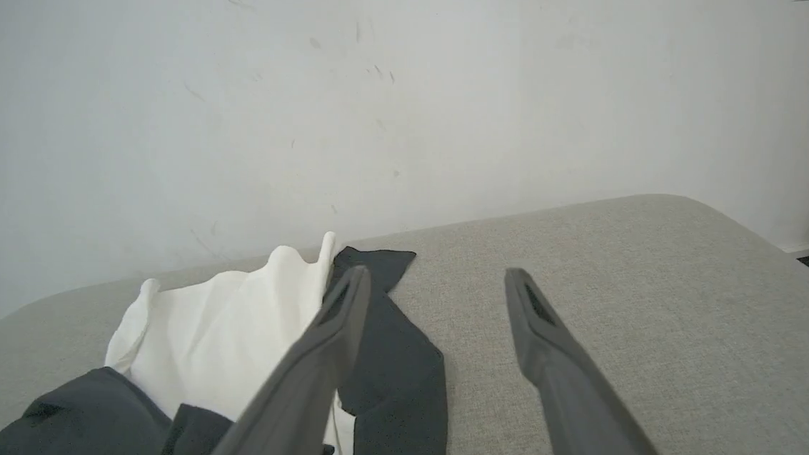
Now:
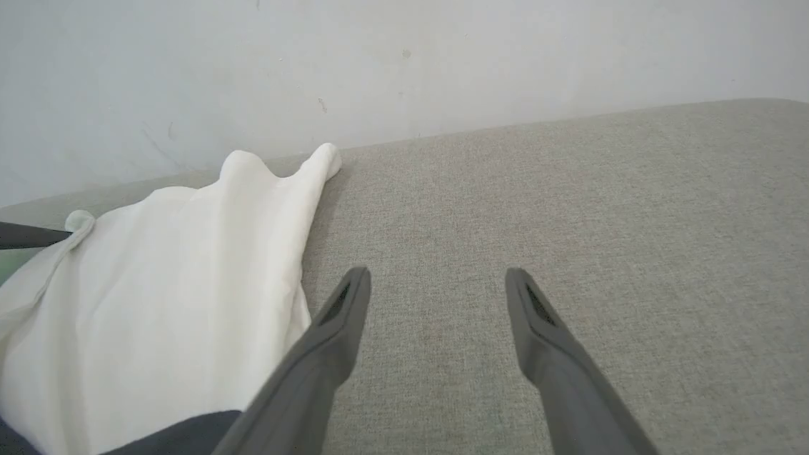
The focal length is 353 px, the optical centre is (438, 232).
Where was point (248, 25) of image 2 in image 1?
[284, 157]
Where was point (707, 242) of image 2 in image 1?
[581, 292]
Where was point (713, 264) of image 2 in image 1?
[582, 304]
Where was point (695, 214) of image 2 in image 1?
[577, 276]
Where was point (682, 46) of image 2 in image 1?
[593, 160]
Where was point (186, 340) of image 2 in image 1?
[261, 364]
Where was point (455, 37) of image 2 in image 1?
[431, 161]
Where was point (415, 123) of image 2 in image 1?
[404, 220]
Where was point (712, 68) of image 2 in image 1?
[619, 173]
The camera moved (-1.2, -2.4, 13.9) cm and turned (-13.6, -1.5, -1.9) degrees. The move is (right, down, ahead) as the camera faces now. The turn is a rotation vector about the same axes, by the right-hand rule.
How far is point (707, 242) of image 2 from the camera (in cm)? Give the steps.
Same point in image 1: (581, 292)
Lens distortion: small
Without the rotation = (581, 292) rotated by (13.6, 1.5, 1.9) degrees = (589, 213)
Parallax in x = 589 - 707 = -118 px
Pixels from centre = 589 - 438 = 151 px
Depth = (focal length * move right - pixels from centre * move ahead) / parallax = (353 * (-1.2) - 151 * 13.9) / (-118) = (-423.6 - 2098.9) / (-118) = -2522.5 / (-118) = 21.4 cm
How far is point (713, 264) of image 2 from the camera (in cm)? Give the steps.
Same point in image 1: (582, 304)
Lens distortion: small
Without the rotation = (582, 304) rotated by (13.6, 1.5, 1.9) degrees = (589, 224)
Parallax in x = 589 - 713 = -124 px
Pixels from centre = 589 - 438 = 151 px
Depth = (focal length * move right - pixels from centre * move ahead) / parallax = (353 * (-1.2) - 151 * 13.9) / (-124) = (-423.6 - 2098.9) / (-124) = -2522.5 / (-124) = 20.3 cm
